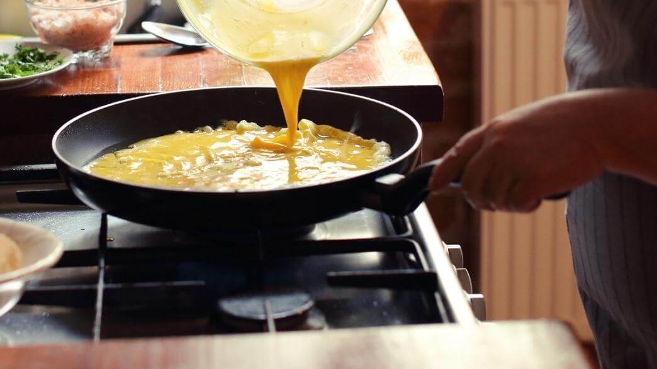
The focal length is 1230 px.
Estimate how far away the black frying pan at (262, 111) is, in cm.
115.0
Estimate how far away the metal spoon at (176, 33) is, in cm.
189.1
